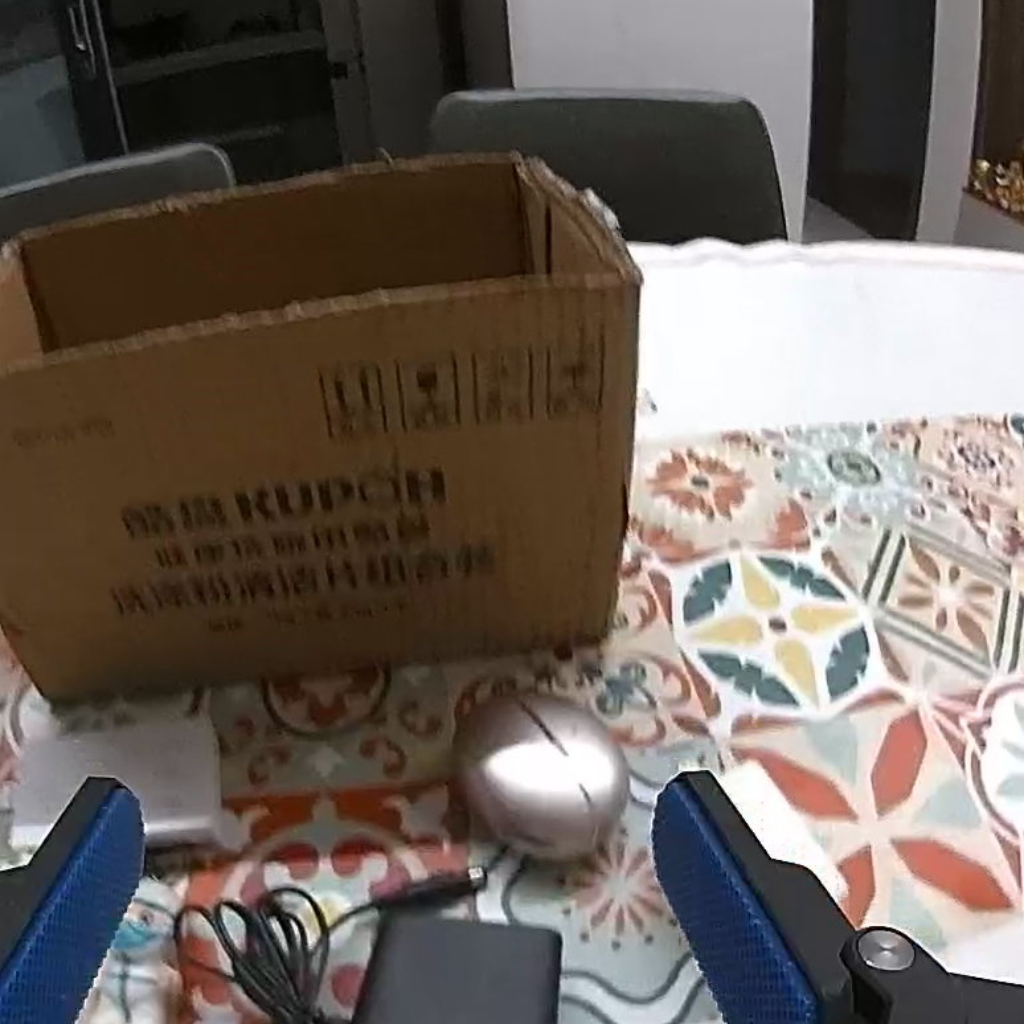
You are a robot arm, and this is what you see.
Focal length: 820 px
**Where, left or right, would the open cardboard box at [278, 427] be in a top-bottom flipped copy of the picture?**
left

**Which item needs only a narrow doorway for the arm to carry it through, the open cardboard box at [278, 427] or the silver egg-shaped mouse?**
the silver egg-shaped mouse

